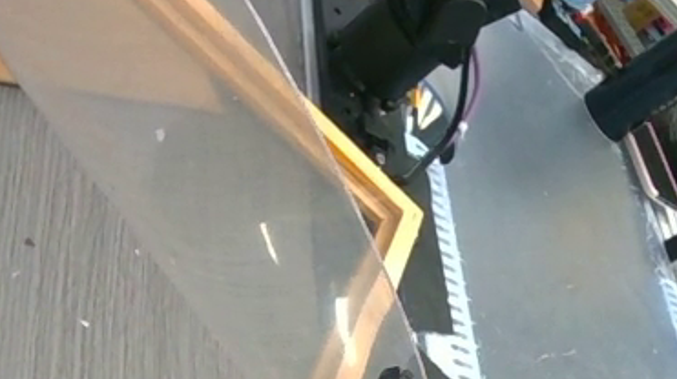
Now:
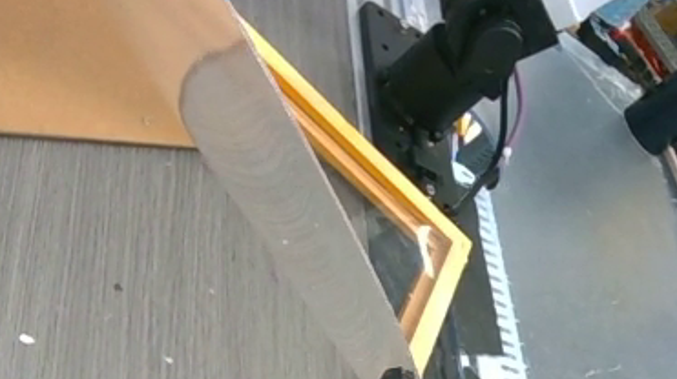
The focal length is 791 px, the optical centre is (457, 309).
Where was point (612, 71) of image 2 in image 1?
[573, 55]
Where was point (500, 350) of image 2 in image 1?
[450, 329]
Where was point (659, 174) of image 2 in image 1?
[619, 160]
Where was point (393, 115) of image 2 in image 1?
[343, 81]
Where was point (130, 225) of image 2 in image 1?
[46, 176]
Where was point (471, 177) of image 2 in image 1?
[424, 150]
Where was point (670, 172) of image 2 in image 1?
[630, 159]
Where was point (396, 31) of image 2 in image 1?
out of view
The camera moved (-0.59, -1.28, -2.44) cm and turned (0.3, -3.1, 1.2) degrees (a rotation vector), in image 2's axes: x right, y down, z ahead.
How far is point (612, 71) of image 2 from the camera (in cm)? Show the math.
Same point in image 1: (573, 55)
Lens distortion: small
Without the rotation = (573, 55) rotated by (-0.3, 3.1, -1.2) degrees = (612, 54)
Parallax in y = 54 - 71 = -17 px
Pixels from centre = 54 - 309 = -255 px
Depth = (focal length · move down - pixels from centre · move ahead) / parallax = (791 · (-1.28) - (-255) · (-2.44)) / (-17) = (-1012.48 - 622.2) / (-17) = -1634.68 / (-17) = 96.2 cm
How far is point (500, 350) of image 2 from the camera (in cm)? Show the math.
Same point in image 1: (450, 329)
Lens distortion: small
Without the rotation = (450, 329) rotated by (-0.3, 3.1, -1.2) degrees = (493, 333)
Parallax in y = 333 - 350 = -17 px
Pixels from centre = 333 - 309 = 24 px
Depth = (focal length · move down - pixels from centre · move ahead) / parallax = (791 · (-1.28) - 24 · (-2.44)) / (-17) = (-1012.48 - (-58.56)) / (-17) = -953.92 / (-17) = 56.1 cm
